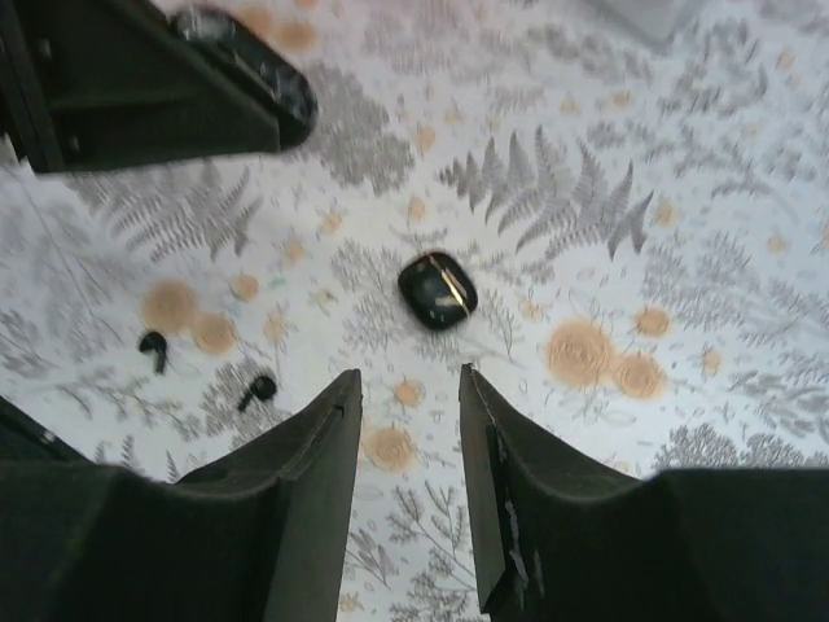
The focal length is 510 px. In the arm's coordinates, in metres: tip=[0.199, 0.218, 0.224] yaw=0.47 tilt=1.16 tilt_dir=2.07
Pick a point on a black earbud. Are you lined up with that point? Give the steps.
Black earbud: pixel (153, 342)
Where the gripper would land, going straight down: (433, 430)
Offset right in the image: about -0.192 m
Offset up in the image: about 0.057 m
Image right, in the arm's axes = (cos(yaw), sin(yaw)) = (cos(0.47), sin(0.47)) = (0.892, 0.453)
Image up, in the arm's axes = (-sin(yaw), cos(yaw)) = (-0.453, 0.892)
Move = offset right * image right + offset up * image up = -0.192 * (0.892, 0.453) + 0.057 * (-0.453, 0.892) = (-0.197, -0.036) m
Goal = tip + move = (0.199, 0.218) + (-0.197, -0.036) = (0.002, 0.182) m
Length of the move = sqrt((-0.197)^2 + (-0.036)^2) = 0.200 m
Lined up (within 0.02 m)? 0.200 >= 0.02, so no
